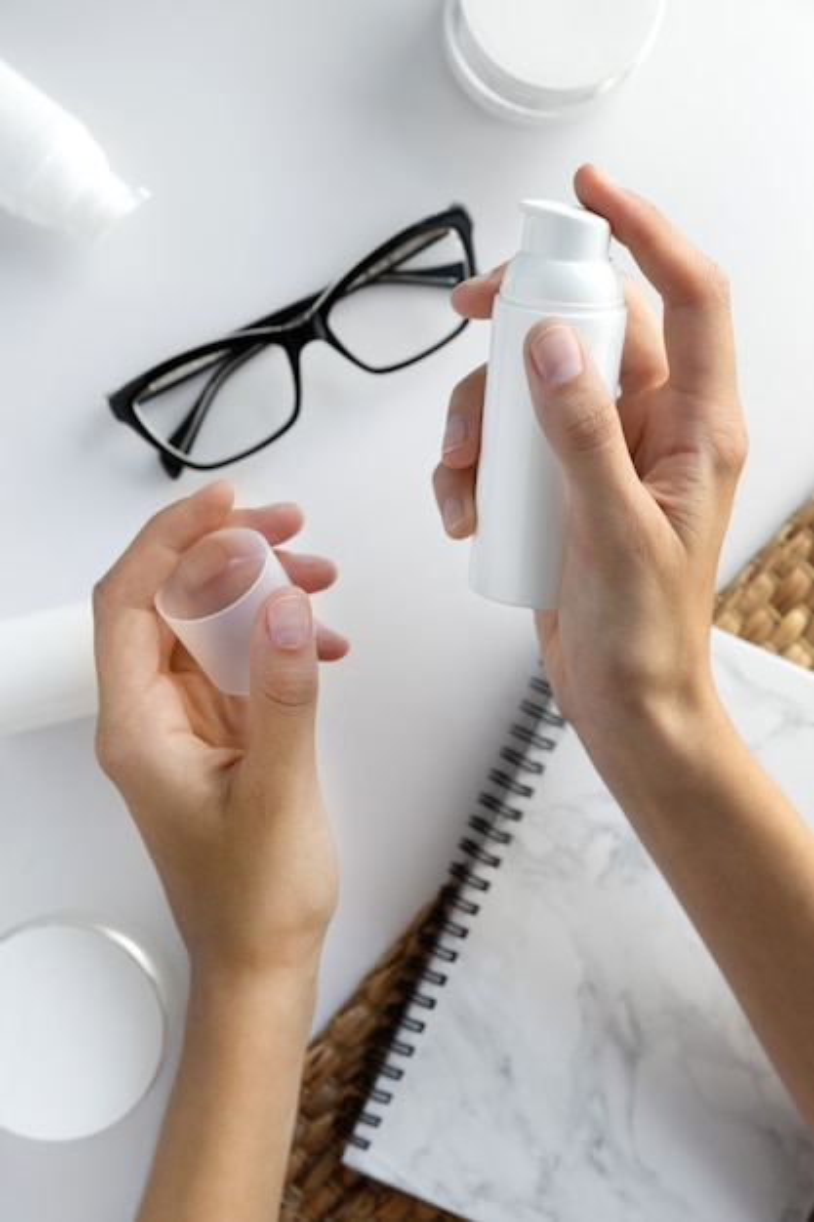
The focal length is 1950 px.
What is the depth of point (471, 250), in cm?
68.3
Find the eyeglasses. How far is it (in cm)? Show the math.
Pixel: (272, 346)
Edge pixels: (147, 440), (471, 252)
Size in pixels = √((471 - 147)² + (440 - 252)²) = 375 px
Physical size ≈ 13.2 cm
Depth = focal length × physical size / size in pixels = 1950 × 13.2 / 375 = 68.6 cm
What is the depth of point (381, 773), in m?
0.714
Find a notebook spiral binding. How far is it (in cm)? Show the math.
Pixel: (453, 908)
Edge pixels: (352, 1142), (547, 682)
Size in pixels = √((547 - 352)² + (1142 - 682)²) = 500 px
Physical size ≈ 18.0 cm
Depth = focal length × physical size / size in pixels = 1950 × 18.0 / 500 = 70.2 cm
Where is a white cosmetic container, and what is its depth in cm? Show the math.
Pixel: (510, 412)
Edge pixels: (502, 600), (569, 209)
Size in pixels = √((569 - 502)² + (600 - 209)²) = 397 px
Physical size ≈ 11.3 cm
Depth = focal length × physical size / size in pixels = 1950 × 11.3 / 397 = 55.5 cm
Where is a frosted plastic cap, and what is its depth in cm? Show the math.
Pixel: (221, 602)
Edge pixels: (209, 678), (233, 528)
Size in pixels = √((233 - 209)² + (678 - 528)²) = 152 px
Physical size ≈ 5.0 cm
Depth = focal length × physical size / size in pixels = 1950 × 5.0 / 152 = 64.1 cm
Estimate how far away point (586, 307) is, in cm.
53.0
